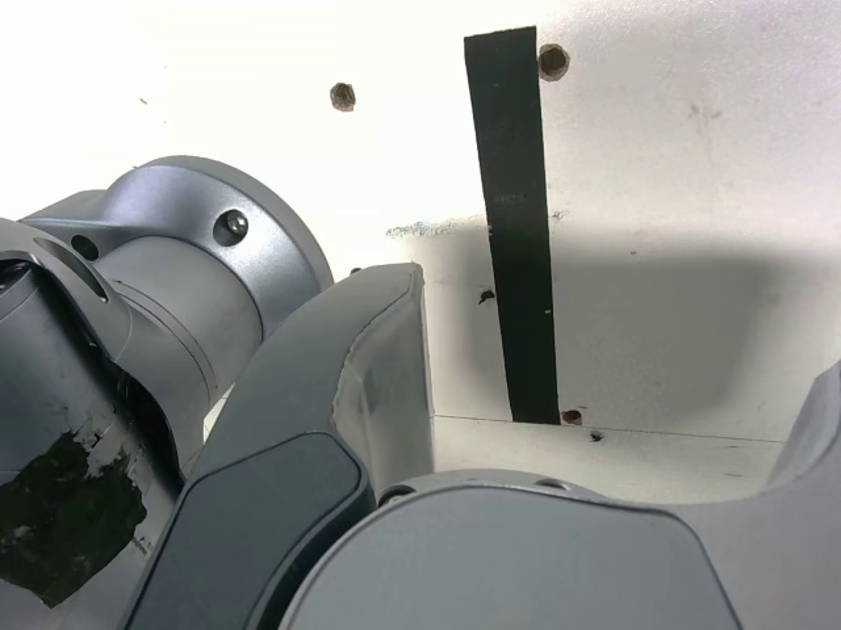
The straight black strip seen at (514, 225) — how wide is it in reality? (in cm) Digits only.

1.9

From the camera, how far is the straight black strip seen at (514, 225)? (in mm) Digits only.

170

